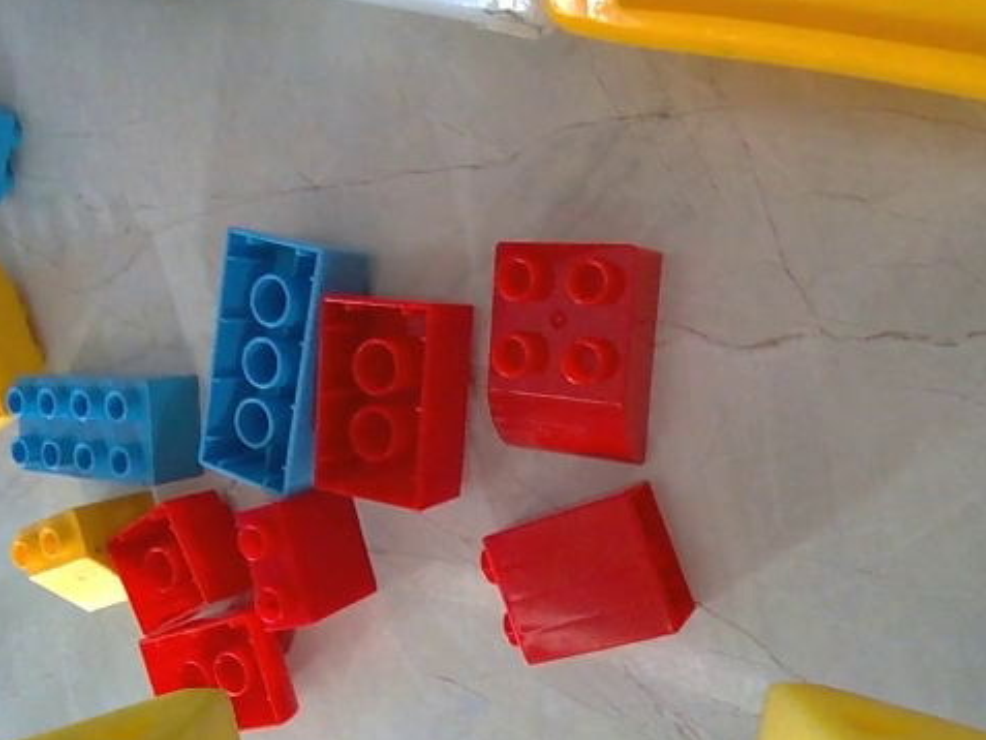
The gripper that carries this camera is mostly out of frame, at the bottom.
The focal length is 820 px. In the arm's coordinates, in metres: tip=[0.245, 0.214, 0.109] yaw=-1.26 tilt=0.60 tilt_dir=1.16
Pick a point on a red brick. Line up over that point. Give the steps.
Red brick: at (588, 571)
Spot straight below the gripper: (695, 547)
Gap right in the picture: about -0.019 m
Gap up in the picture: about -0.004 m
Picture right, in the arm's axes = (cos(yaw), sin(yaw)) = (cos(-1.26), sin(-1.26)) = (0.306, -0.952)
Picture up, in the arm's axes = (-sin(yaw), cos(yaw)) = (0.952, 0.306)
Move = gap right * picture right + gap up * picture up = -0.019 * (0.306, -0.952) + (-0.004) * (0.952, 0.306) = (-0.010, 0.017) m
New position = tip + move = (0.245, 0.214) + (-0.010, 0.017) = (0.235, 0.231) m
Distance to move = sqrt((-0.010)^2 + 0.017^2) = 0.01972 m
Lined up before the move (within 0.02 m)? 0.01972 < 0.02, so yes
